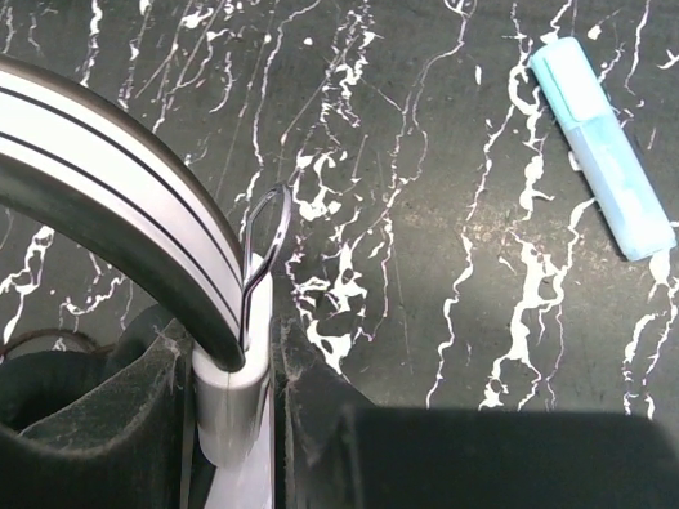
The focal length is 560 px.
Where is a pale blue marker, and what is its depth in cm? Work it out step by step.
Position in the image: (571, 89)
Edge pixels: (549, 43), (654, 253)
Apparent size = √((654 - 549)² + (253 - 43)²) = 235 px
Actual size ≈ 11.7 cm
Distance from the camera = focal length × actual size / apparent size = 560 × 11.7 / 235 = 27.9 cm
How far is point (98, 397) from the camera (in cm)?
8.8
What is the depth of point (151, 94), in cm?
37.8
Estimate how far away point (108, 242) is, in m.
0.098
